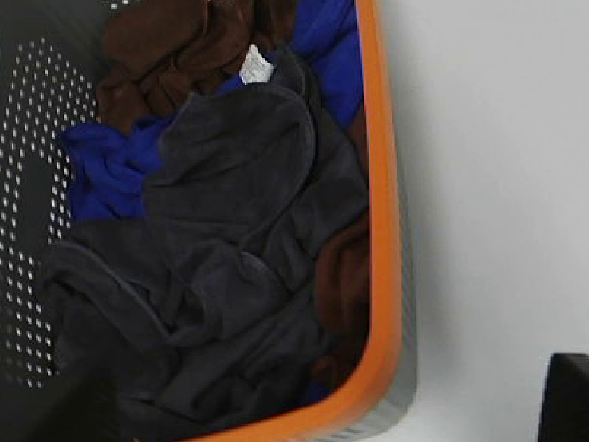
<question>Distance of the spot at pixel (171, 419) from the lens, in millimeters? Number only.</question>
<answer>439</answer>
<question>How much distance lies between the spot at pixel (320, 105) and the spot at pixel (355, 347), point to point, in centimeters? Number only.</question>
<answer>17.8</answer>
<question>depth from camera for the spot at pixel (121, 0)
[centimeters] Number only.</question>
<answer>56.9</answer>
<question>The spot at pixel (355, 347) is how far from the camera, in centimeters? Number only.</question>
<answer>43.0</answer>
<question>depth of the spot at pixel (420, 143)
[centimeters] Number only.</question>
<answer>55.5</answer>
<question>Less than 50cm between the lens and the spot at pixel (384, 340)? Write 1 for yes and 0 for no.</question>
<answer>1</answer>
